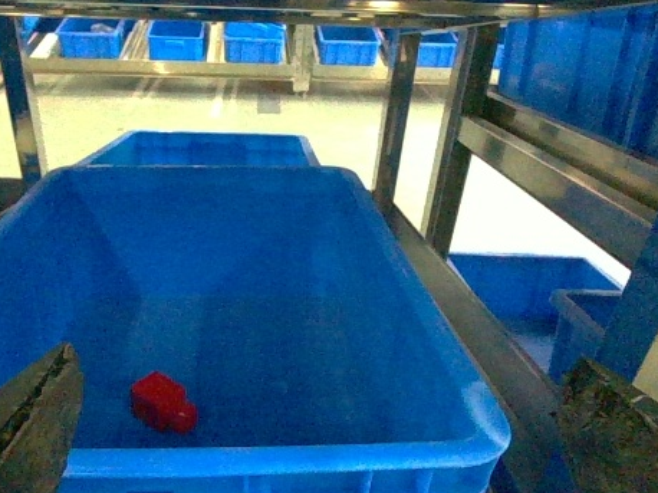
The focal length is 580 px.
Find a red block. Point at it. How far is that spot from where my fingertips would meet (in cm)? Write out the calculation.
Where the fingertips would meet: at (313, 374), depth ≈ 10.1 cm
Red block: at (163, 400), depth ≈ 47.7 cm
Ahead = object depth - fingertip depth = 47.7 - 10.1 = 37.6 cm
Right of the fingertips ≈ -9.1 cm
Down from the fingertips ≈ 10.7 cm
Straight-line distance = sqrt(ahead^2 + right^2 + down^2) = sqrt(37.6^2 + (-9.1)^2 + 10.7^2) = 40.1 cm
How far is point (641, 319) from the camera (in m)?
0.33
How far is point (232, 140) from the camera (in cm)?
107.8
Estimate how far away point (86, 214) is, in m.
0.65
